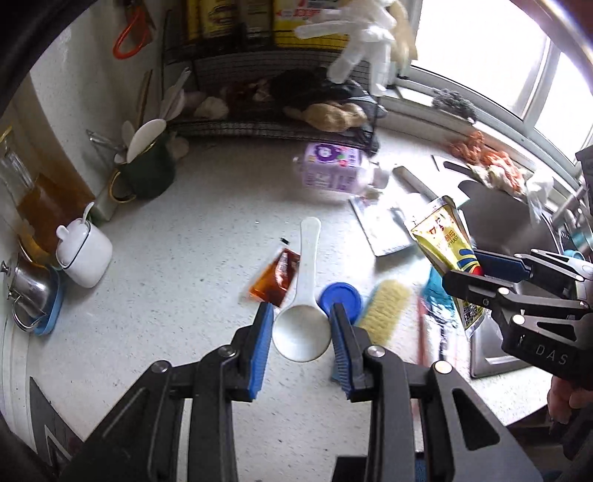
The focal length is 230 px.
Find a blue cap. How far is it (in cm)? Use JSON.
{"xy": [344, 293], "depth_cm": 21.5}
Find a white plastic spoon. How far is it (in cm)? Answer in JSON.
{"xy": [301, 333], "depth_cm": 11.5}
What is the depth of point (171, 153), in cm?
33.0
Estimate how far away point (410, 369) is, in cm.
6.8
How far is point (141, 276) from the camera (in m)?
0.239
